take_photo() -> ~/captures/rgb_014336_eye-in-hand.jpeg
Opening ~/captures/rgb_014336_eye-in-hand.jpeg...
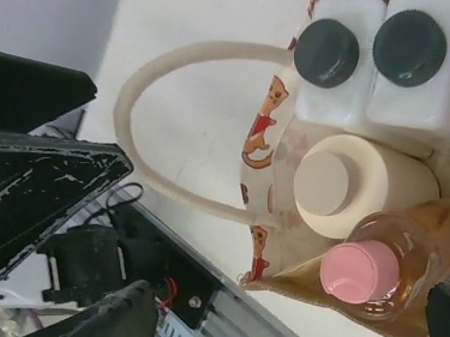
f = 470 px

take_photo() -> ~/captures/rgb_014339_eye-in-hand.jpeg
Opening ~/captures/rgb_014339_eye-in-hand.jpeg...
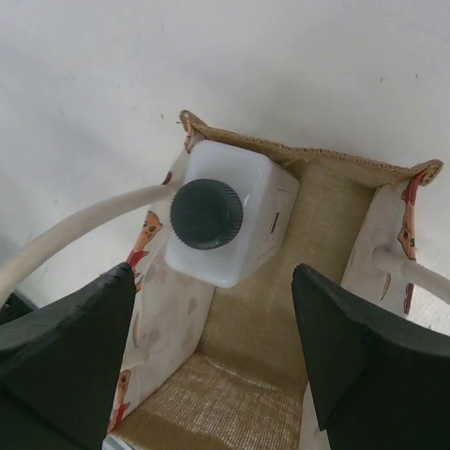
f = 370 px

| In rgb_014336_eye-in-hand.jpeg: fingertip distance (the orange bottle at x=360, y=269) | 3.1 inches |
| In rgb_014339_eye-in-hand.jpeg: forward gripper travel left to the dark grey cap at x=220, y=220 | 1.3 inches |
